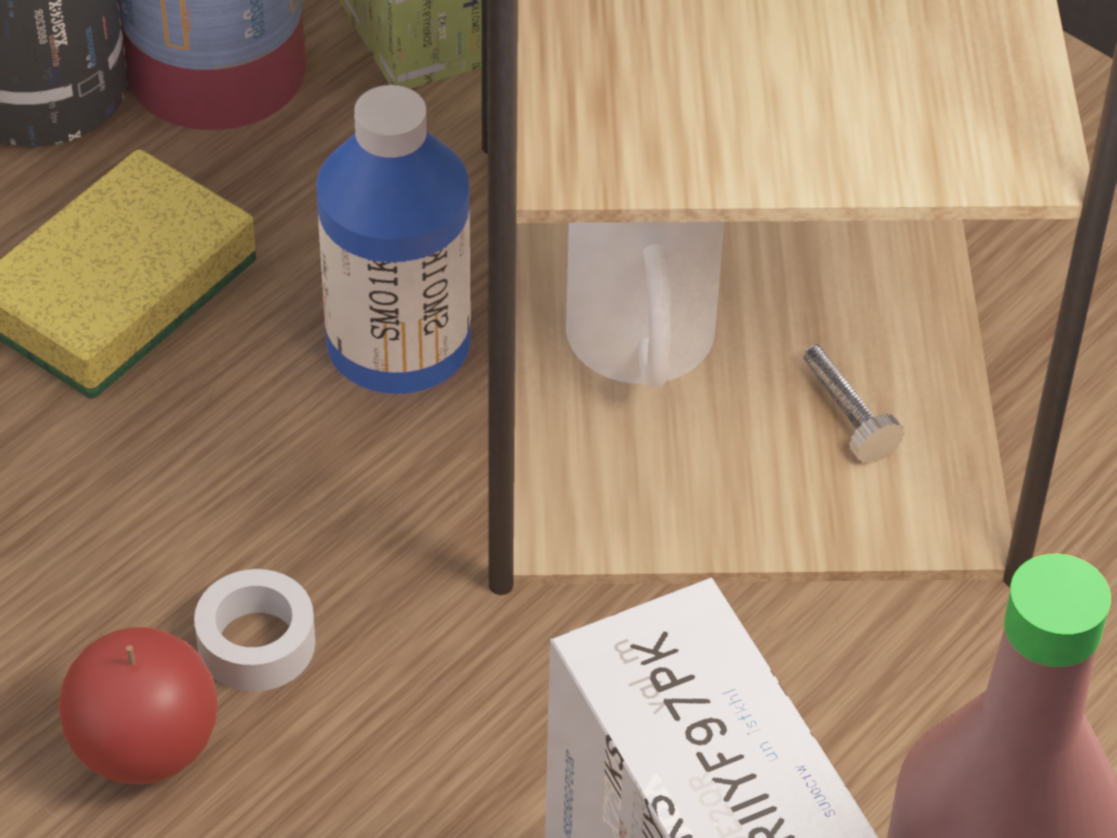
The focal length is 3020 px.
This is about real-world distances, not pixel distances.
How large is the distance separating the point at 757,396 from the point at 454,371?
13.7 centimetres

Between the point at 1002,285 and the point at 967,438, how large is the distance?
0.335ft

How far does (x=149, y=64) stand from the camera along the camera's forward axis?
1443mm

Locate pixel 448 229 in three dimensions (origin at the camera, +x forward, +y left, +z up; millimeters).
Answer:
(1290, 47, 81)

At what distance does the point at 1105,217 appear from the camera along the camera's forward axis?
111.8cm

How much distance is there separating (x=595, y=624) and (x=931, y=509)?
12.20 inches

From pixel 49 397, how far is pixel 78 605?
118mm

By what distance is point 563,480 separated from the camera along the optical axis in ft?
4.319

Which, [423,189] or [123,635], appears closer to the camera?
[123,635]

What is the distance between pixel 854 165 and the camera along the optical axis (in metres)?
1.131

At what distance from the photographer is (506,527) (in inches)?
49.21

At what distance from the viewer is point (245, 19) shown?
141.5cm

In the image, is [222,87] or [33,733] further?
[222,87]

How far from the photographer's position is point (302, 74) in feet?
4.866

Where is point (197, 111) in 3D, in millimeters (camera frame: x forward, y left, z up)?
(1453, 173, 148)

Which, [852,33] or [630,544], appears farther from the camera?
[630,544]

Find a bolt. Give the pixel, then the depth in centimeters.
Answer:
[868, 427], 131.0 centimeters

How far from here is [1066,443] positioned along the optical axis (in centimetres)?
134.4
